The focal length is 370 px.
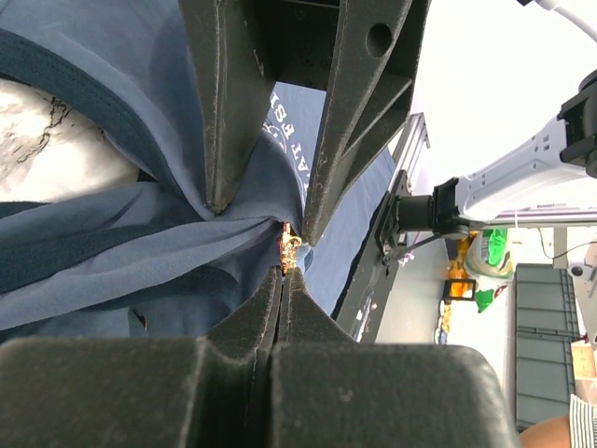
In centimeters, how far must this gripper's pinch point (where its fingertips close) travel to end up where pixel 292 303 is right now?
4.7

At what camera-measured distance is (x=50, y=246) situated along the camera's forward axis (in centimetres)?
15.5

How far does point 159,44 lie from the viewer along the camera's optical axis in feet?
0.672

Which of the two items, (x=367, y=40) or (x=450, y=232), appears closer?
(x=367, y=40)

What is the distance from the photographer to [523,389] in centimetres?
210.1

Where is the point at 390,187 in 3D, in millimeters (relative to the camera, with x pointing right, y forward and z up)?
(155, 634, 72)

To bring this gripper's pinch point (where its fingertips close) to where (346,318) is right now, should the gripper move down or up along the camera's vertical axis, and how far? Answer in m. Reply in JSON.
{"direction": "down", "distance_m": 0.100}

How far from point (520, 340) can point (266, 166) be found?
2692mm

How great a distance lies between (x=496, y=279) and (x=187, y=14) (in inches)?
40.24

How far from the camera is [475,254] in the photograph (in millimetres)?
956

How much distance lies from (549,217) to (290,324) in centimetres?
89.4

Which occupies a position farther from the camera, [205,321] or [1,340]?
[205,321]

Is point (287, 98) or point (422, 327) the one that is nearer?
point (287, 98)

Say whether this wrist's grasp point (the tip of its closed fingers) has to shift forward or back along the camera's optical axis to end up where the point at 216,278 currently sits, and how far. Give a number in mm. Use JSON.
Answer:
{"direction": "forward", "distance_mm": 50}

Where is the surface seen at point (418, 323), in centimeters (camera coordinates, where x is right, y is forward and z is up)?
(25.0, 77.7, -20.2)

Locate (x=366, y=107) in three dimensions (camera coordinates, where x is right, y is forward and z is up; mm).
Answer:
(26, 147, 48)

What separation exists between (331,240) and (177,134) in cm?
28.7

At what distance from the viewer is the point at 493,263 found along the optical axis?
0.907 meters

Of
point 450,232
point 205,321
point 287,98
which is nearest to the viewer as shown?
point 205,321

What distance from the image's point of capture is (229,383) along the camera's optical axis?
0.046 meters

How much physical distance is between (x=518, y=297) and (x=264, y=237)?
2894mm

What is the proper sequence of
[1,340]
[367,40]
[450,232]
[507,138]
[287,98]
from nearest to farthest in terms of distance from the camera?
[367,40] → [1,340] → [287,98] → [450,232] → [507,138]

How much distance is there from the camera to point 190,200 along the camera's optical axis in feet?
0.537

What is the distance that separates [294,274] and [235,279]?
74 mm

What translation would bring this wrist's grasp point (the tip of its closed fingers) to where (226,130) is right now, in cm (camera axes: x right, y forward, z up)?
(-2.4, 0.0, 5.9)

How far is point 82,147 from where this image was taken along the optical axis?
0.196m

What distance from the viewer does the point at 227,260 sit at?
192 millimetres
